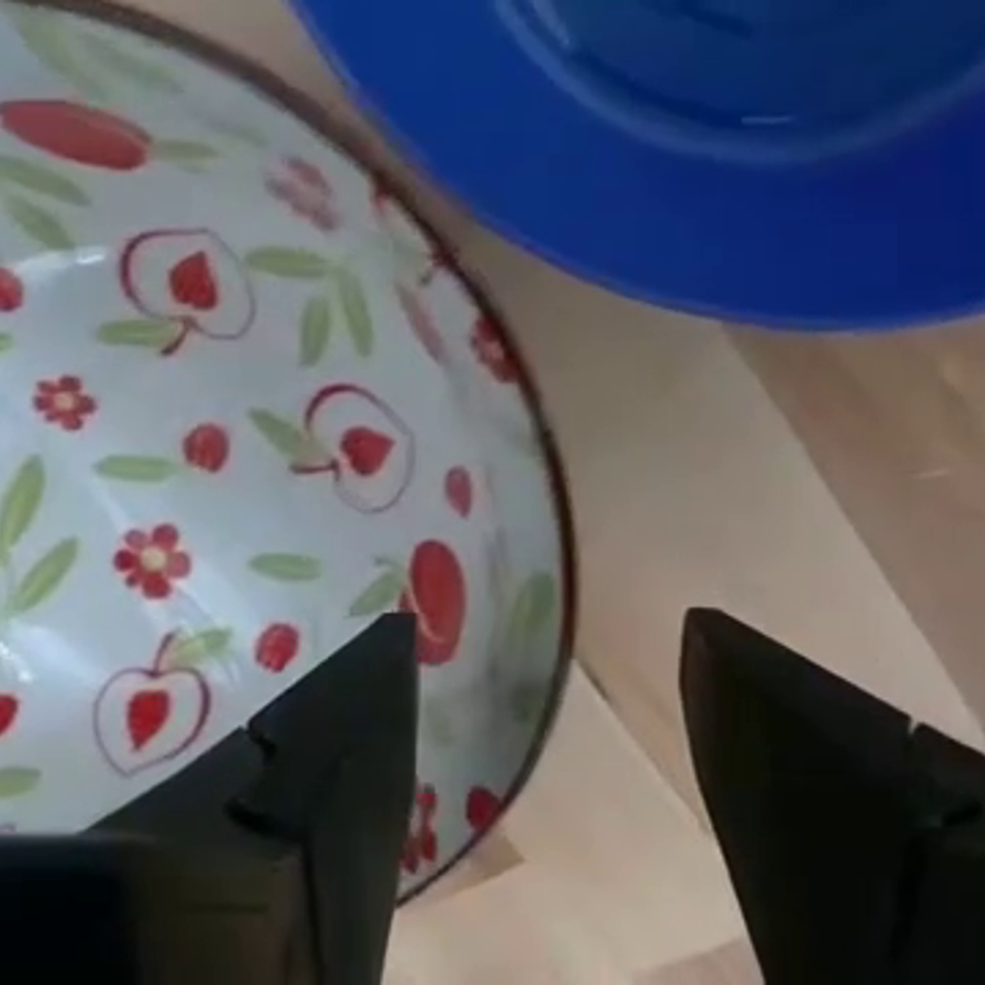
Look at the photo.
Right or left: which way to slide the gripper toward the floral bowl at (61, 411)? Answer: It's left for the floral bowl at (61, 411).
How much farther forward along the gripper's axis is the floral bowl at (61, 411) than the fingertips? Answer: Approximately 1.0 inches.
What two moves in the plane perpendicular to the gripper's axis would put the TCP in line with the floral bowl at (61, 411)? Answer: It's 2.7 inches to the left and 0.9 inches up in the gripper's frame.
